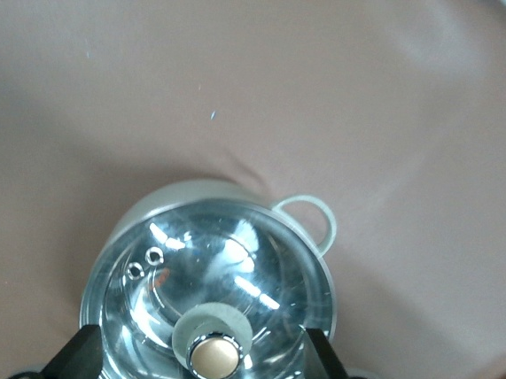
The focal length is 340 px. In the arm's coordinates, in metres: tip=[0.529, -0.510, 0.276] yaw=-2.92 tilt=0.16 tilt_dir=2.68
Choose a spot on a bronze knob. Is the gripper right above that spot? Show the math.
Bronze knob: at (214, 356)
Spot straight below the gripper: (189, 224)
Gap right in the picture ≈ 0.012 m
Gap up in the picture ≈ -0.064 m
Picture right, in the arm's axes = (cos(yaw), sin(yaw)) = (cos(-2.92), sin(-2.92)) = (-0.976, -0.220)
Picture up, in the arm's axes = (-sin(yaw), cos(yaw)) = (0.220, -0.976)
Move = gap right × picture right + gap up × picture up = 0.012 × (-0.976, -0.220) + (-0.064) × (0.220, -0.976) = (-0.026, 0.060) m
Goal = tip + move = (0.529, -0.510) + (-0.026, 0.060) = (0.503, -0.450) m
Length of the move = √((-0.026)² + 0.060²) = 0.065 m
Lined up (within 0.02 m)? 0.065 ≥ 0.02, so no
